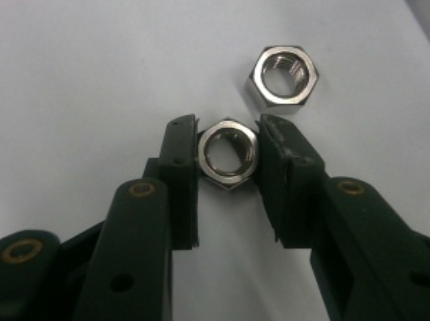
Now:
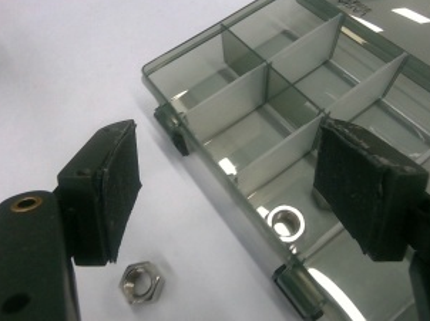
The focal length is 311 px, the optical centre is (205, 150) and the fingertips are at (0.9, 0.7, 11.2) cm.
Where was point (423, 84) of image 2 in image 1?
out of view
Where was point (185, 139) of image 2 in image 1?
out of view
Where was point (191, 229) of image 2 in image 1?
[359, 17]
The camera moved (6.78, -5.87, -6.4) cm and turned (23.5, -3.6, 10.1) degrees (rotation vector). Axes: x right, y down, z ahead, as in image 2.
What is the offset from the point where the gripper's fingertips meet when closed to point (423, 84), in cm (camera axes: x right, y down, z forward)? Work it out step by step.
In image 1: out of view, so can't triangulate
Depth by eye ≈ 18.3 cm
Right of the camera ≈ 13.0 cm
Down from the camera ≈ -3.9 cm
From the fingertips = (right, down, depth) − fingertips = (13.0, -3.9, 18.3) − (0.9, 0.7, 11.2) = (12.1, -4.6, 7.1) cm
Between the fingers? no
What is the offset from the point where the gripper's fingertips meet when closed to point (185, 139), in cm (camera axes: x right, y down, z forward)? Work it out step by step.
In image 1: out of view, so can't triangulate
Depth by eye ≈ 18.9 cm
Right of the camera = (x − centre x) × depth / focal length = (185 − 205) × 18.9 / 311 = -1.2 cm
Down from the camera = (y − centre y) × depth / focal length = (139 − 150) × 18.9 / 311 = -0.7 cm
From the fingertips = (right, down, depth) − fingertips = (-1.2, -0.7, 18.9) − (0.9, 0.7, 11.2) = (-2.1, -1.4, 7.7) cm
Between the fingers? no
